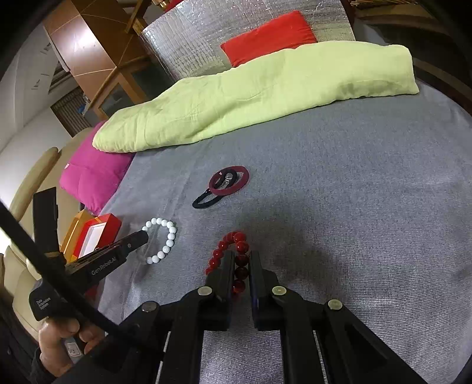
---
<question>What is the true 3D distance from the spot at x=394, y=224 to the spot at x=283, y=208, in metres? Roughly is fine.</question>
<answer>~0.11 m</answer>
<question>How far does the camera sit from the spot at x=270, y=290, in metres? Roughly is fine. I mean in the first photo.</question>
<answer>~0.07 m</answer>
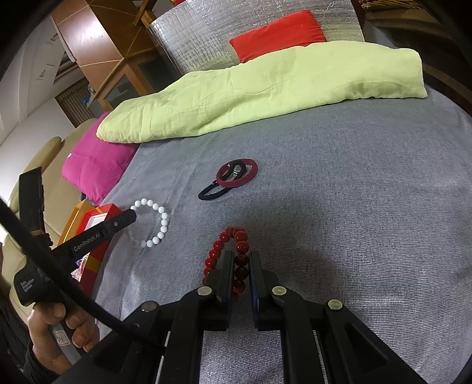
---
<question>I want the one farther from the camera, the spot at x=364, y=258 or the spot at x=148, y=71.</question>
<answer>The spot at x=148, y=71</answer>
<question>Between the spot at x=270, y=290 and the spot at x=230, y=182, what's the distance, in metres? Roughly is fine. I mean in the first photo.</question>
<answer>~0.16 m</answer>
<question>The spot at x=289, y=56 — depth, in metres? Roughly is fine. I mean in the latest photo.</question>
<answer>~0.28 m</answer>
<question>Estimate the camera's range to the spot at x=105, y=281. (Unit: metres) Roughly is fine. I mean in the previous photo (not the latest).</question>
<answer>~0.24 m</answer>
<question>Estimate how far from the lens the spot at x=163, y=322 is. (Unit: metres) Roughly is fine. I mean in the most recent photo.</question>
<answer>~0.06 m</answer>
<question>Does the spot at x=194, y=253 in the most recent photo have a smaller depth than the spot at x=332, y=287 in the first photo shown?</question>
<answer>Nope</answer>
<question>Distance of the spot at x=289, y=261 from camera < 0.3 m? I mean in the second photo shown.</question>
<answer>Yep</answer>
